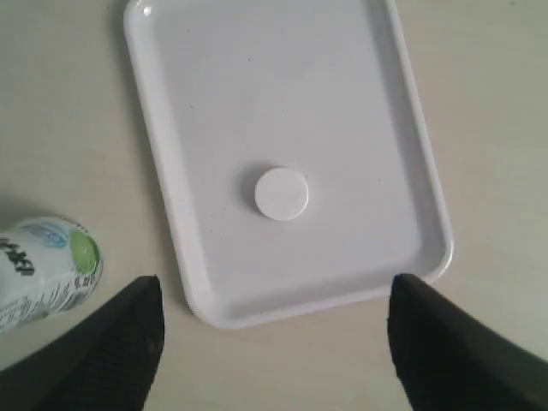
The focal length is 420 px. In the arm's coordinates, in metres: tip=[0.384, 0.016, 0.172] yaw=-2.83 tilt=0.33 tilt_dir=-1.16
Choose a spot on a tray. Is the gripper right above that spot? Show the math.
Tray: at (253, 87)
Where the gripper would land: (278, 226)
Gap right in the picture: about -0.021 m
Gap up in the picture: about 0.104 m
Picture right, in the arm's axes = (cos(yaw), sin(yaw)) = (cos(-2.83), sin(-2.83)) = (-0.952, -0.307)
Picture up, in the arm's axes = (-sin(yaw), cos(yaw)) = (0.307, -0.952)
Move = gap right * picture right + gap up * picture up = -0.021 * (-0.952, -0.307) + 0.104 * (0.307, -0.952) = (0.052, -0.093) m
Target = tip + move = (0.384, 0.016) + (0.052, -0.093) = (0.436, -0.077) m
Distance to move = sqrt(0.052^2 + (-0.093)^2) = 0.107 m
Lined up (within 0.02 m)? 0.107 >= 0.02, so no
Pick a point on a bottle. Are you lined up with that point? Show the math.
Bottle: at (50, 257)
Where the gripper would land: (278, 226)
Gap right in the picture: about -0.132 m
Gap up in the picture: about -0.012 m
Picture right, in the arm's axes = (cos(yaw), sin(yaw)) = (cos(-2.83), sin(-2.83)) = (-0.952, -0.307)
Picture up, in the arm's axes = (-sin(yaw), cos(yaw)) = (0.307, -0.952)
Move = gap right * picture right + gap up * picture up = -0.132 * (-0.952, -0.307) + (-0.012) * (0.307, -0.952) = (0.122, 0.052) m
Target = tip + move = (0.384, 0.016) + (0.122, 0.052) = (0.506, 0.068) m
Distance to move = sqrt(0.122^2 + 0.052^2) = 0.133 m
Lined up (within 0.02 m)? 0.133 >= 0.02, so no
